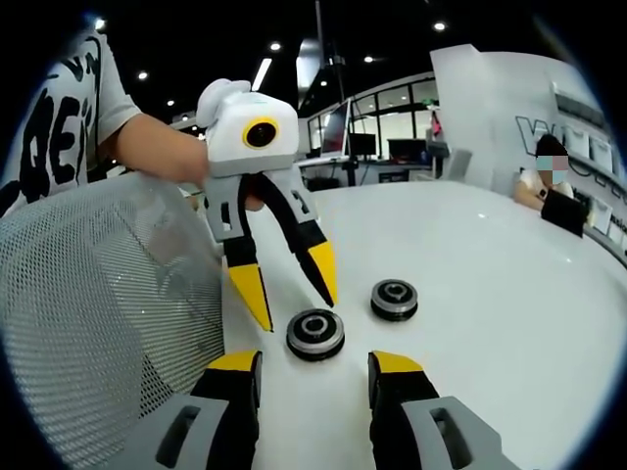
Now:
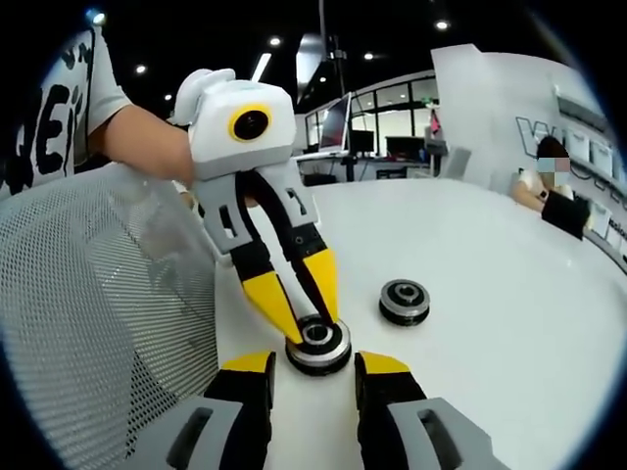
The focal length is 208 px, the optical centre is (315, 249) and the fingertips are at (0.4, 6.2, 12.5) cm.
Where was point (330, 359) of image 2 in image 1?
[325, 347]
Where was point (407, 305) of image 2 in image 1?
[395, 303]
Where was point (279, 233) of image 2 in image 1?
[285, 229]
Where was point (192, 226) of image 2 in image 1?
[199, 230]
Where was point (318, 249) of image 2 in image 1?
[320, 241]
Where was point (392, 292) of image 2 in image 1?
[382, 291]
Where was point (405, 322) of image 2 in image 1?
[394, 318]
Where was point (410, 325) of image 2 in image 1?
[400, 320]
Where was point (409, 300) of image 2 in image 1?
[397, 297]
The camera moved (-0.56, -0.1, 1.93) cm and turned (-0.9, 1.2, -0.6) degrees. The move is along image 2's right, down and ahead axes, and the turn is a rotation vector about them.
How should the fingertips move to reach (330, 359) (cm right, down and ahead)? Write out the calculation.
In image 1: (325, 347)
Lens distortion: too large to triangulate
Depth ~ 10.8 cm
Right of the camera ~ 0.9 cm
Down from the camera ~ 6.4 cm
From the fingertips = (right, down, depth) - fingertips = (0.9, 6.4, 10.8) - (0.4, 6.2, 12.5) = (0.5, 0.2, -1.7) cm
Between the fingers? yes
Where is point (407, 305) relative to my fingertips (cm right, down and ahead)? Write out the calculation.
In image 1: (395, 303)
Lens distortion: too large to triangulate
Depth ~ 14.2 cm
Right of the camera ~ 6.9 cm
Down from the camera ~ 4.3 cm
From the fingertips = (right, down, depth) - fingertips = (6.9, 4.3, 14.2) - (0.4, 6.2, 12.5) = (6.5, -1.9, 1.7) cm
Between the fingers? no
